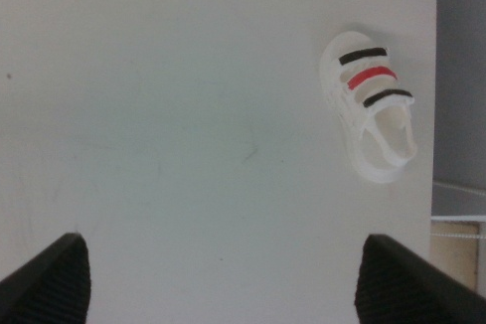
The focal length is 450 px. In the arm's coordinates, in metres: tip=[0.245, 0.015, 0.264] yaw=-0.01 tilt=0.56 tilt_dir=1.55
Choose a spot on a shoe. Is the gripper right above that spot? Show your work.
Shoe: pixel (369, 105)
Going straight down, the gripper lands at: (207, 245)
Offset right in the image ~ 0.123 m
Offset up in the image ~ 0.108 m
Image right, in the arm's axes = (cos(yaw), sin(yaw)) = (cos(-0.01), sin(-0.01)) = (1.000, -0.010)
Image up, in the arm's axes = (-sin(yaw), cos(yaw)) = (0.010, 1.000)
Move = offset right * image right + offset up * image up = 0.123 * (1.000, -0.010) + 0.108 * (0.010, 1.000) = (0.124, 0.107) m
Goal = tip + move = (0.245, 0.015) + (0.124, 0.107) = (0.369, 0.122) m
Distance to move = sqrt(0.124**2 + 0.107**2) = 0.164 m
Lined up (within 0.02 m)? 0.164 >= 0.02, so no
